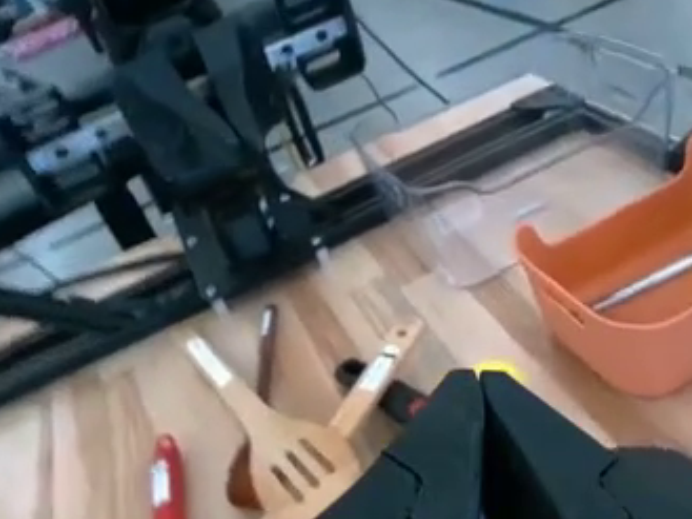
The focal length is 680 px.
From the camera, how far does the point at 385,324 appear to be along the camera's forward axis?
1.830 ft

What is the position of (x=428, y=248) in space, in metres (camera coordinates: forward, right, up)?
(0.620, 0.076, 0.009)

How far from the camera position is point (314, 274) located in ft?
2.138

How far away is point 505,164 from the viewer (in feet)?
2.261

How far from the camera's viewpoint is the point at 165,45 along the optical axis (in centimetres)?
35.0

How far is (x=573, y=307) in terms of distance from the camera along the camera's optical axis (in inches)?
16.06

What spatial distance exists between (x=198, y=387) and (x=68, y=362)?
0.492 ft

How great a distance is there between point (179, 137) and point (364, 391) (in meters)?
0.213

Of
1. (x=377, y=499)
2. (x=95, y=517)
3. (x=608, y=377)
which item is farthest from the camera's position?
(x=95, y=517)

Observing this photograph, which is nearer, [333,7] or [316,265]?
[333,7]

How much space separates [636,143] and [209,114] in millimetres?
456

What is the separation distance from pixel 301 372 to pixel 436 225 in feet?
0.644

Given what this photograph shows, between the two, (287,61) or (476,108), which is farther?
(476,108)

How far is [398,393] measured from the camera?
1.505 feet

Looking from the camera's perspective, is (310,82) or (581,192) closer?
(310,82)

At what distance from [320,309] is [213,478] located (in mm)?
175

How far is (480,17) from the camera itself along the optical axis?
3589 mm

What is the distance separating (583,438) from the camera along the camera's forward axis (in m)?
0.076

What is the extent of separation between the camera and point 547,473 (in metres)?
0.067

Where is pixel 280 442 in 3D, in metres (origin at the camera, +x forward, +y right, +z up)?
(0.445, -0.041, -0.119)

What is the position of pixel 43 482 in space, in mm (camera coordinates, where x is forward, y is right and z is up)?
(541, -230, -171)

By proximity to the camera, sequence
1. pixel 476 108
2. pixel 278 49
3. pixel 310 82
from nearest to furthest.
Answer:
pixel 278 49, pixel 310 82, pixel 476 108

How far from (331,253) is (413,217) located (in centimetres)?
8.7
